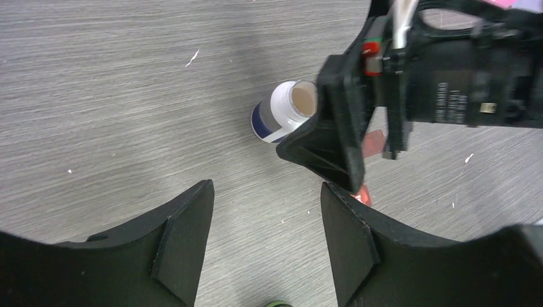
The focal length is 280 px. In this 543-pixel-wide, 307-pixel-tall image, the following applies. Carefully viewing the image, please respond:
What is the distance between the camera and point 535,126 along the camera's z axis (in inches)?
5.76

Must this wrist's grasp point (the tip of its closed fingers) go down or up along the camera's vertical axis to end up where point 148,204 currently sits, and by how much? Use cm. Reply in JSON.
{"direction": "down", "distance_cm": 2.9}

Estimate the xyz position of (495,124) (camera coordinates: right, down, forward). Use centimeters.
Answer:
(12.7, -1.7, 15.5)

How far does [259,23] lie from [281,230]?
0.807ft

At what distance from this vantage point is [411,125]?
0.20 m

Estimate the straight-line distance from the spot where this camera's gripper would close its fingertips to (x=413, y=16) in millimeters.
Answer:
130

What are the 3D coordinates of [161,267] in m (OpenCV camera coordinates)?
(-0.032, 0.033, 0.079)

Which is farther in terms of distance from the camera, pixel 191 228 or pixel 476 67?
pixel 476 67

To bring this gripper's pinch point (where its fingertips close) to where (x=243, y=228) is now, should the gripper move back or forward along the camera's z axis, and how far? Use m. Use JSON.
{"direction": "forward", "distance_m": 0.142}

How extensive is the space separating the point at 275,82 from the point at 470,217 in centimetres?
37.2

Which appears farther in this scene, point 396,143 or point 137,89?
point 137,89

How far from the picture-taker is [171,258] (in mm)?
87

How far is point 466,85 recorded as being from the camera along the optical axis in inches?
5.87

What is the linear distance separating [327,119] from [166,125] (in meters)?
0.18

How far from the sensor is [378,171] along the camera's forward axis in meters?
0.37

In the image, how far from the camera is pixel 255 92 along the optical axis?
319 mm

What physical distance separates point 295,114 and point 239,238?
141 millimetres

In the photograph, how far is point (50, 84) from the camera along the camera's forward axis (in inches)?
9.61

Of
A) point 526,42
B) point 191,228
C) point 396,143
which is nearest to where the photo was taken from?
point 191,228

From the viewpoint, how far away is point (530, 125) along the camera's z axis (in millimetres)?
147

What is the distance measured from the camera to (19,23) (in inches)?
9.52

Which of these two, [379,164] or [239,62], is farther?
[379,164]

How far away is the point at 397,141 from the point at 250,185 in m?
0.16

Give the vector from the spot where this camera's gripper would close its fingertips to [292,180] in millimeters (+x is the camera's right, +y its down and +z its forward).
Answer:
(28, 12, 172)

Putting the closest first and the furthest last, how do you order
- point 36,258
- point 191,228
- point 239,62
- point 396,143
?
point 36,258 < point 191,228 < point 396,143 < point 239,62

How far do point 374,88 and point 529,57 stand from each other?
72 millimetres

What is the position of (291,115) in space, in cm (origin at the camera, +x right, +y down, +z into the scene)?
(1.7, -3.4, 24.4)
